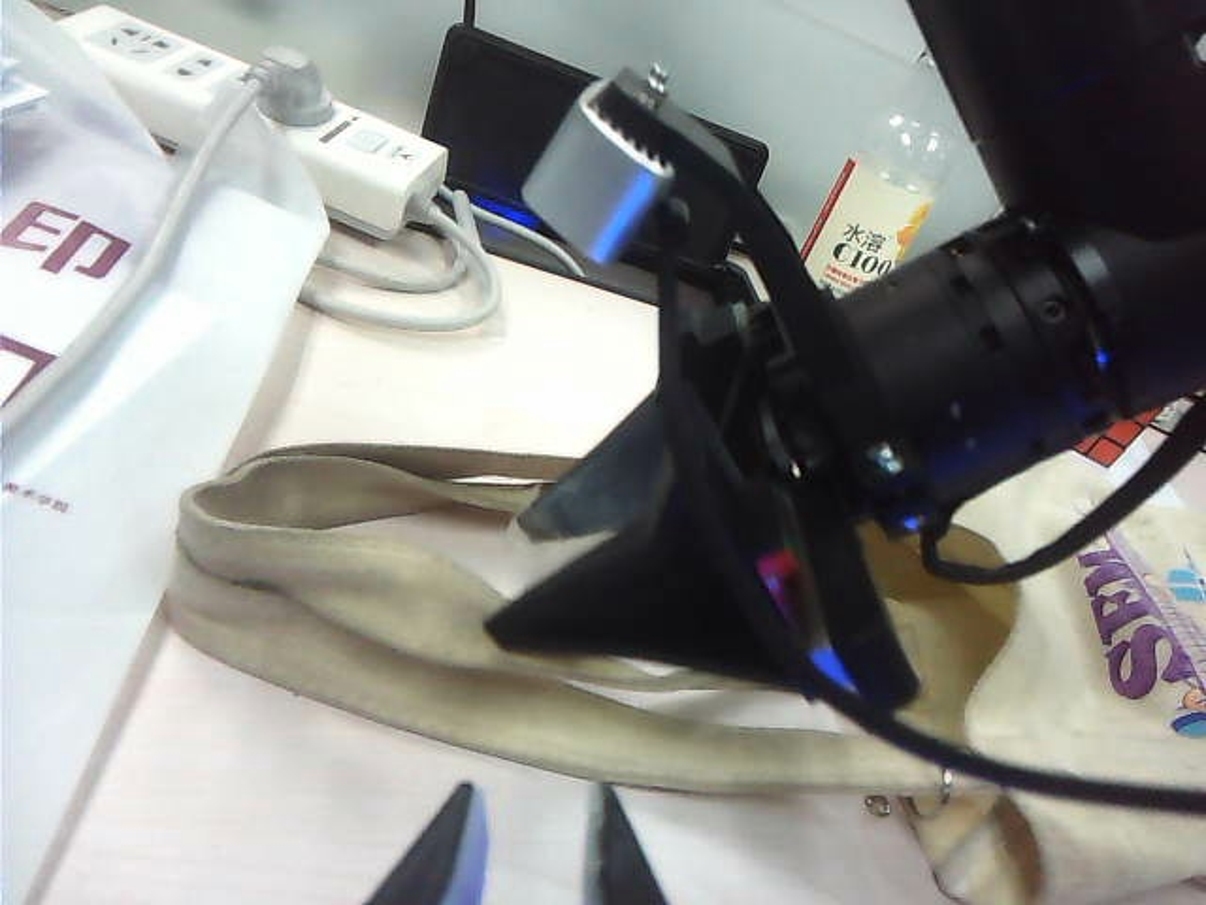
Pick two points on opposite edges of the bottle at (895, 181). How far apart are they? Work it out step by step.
Physical span ~ 6.1 cm
Endpoints: (850, 157), (931, 201)
Apparent span = sqrt((931 - 850)**2 + (201 - 157)**2) = 92 px
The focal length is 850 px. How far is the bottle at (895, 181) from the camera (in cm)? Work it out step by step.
Distance = focal length * physical span / apparent span = 850 * 6.1 / 92 = 56.4 cm
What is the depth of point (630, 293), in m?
0.534
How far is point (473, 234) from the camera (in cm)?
48.9
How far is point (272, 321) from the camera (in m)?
0.333
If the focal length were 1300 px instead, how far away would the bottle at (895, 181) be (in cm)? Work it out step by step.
Distance = focal length * physical span / apparent span = 1300 * 6.1 / 92 = 86.2 cm
